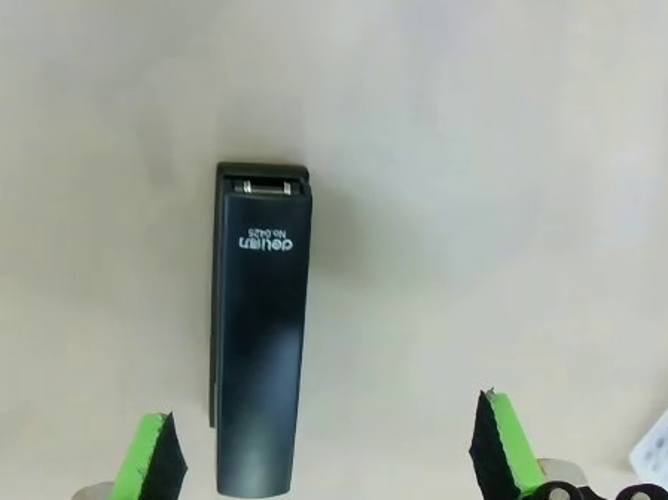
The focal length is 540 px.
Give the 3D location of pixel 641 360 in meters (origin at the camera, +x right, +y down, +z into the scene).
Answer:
(0.184, 0.064, 0.281)

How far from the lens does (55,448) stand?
23.4cm

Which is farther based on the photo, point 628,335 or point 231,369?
point 628,335

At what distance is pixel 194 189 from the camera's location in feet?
0.639

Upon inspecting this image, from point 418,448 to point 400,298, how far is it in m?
0.096

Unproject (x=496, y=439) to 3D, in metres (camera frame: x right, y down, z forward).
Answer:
(0.039, 0.044, 0.118)

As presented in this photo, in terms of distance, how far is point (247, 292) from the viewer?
167mm

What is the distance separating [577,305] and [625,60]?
120 mm

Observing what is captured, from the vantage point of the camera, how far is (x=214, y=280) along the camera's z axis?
190 mm

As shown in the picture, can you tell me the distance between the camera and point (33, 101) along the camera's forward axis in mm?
169

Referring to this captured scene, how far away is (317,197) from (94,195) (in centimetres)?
8.5

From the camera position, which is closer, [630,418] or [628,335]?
[628,335]

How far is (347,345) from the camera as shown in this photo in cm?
23.6

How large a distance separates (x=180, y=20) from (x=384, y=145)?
3.44 inches

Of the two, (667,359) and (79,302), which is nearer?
(79,302)

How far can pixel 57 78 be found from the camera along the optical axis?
0.168 m

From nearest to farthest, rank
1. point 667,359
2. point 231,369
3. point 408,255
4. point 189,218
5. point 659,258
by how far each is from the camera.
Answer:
1. point 231,369
2. point 189,218
3. point 408,255
4. point 659,258
5. point 667,359

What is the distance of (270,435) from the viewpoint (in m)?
0.180

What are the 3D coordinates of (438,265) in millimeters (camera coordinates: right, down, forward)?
(44, 7, 227)

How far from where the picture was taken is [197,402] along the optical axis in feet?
0.770

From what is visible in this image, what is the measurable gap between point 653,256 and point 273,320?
0.205 meters

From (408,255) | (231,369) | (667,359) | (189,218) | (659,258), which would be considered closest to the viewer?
(231,369)

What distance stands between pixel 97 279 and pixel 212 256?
48 millimetres
